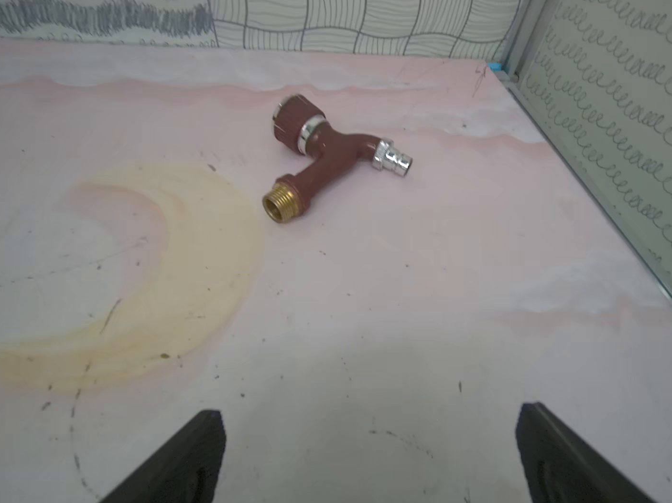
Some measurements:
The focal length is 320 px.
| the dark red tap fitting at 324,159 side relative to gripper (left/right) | left |
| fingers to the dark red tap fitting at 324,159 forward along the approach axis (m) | 0.169 |
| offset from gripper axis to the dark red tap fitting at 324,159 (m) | 0.033 to the left and 0.033 up |
